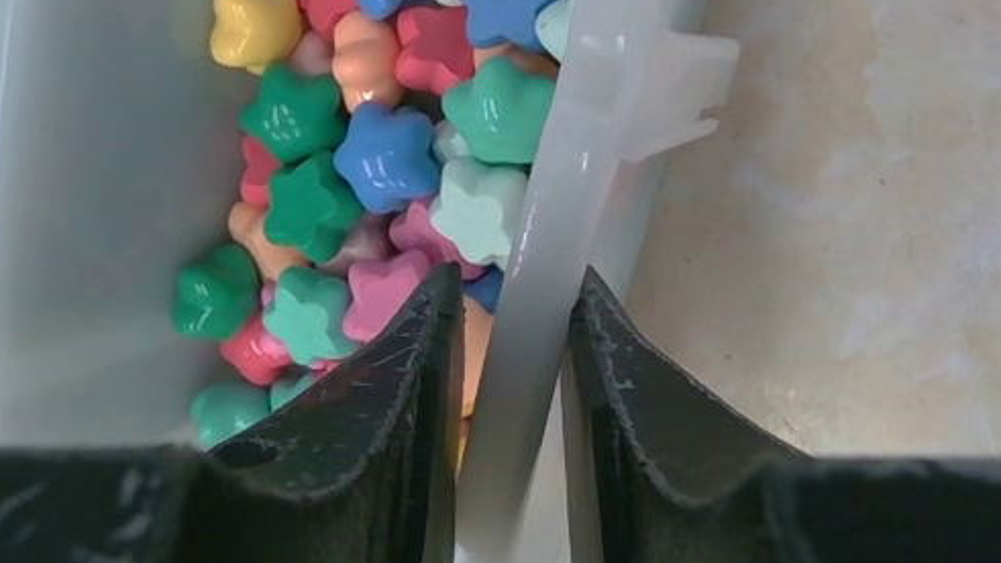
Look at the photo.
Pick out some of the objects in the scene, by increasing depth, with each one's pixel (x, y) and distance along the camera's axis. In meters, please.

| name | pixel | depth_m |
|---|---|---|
| star-shaped candy | [500, 113] | 0.171 |
| star-shaped candy | [478, 209] | 0.176 |
| star-shaped candy | [435, 54] | 0.185 |
| star-shaped candy | [384, 156] | 0.186 |
| star-shaped candy | [378, 288] | 0.191 |
| star-shaped candy | [412, 229] | 0.192 |
| star-shaped candy | [312, 211] | 0.195 |
| star-shaped candy | [306, 311] | 0.197 |
| star-shaped candy | [296, 117] | 0.199 |
| star-shaped candy | [215, 298] | 0.207 |

